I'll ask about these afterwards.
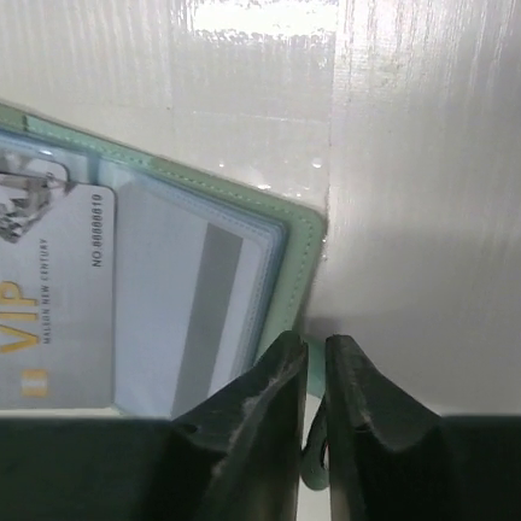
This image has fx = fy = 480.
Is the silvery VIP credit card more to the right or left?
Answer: left
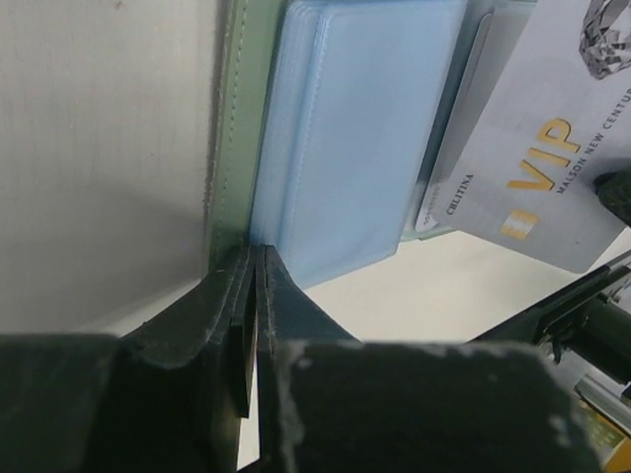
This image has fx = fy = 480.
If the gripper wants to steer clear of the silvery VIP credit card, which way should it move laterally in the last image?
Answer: left
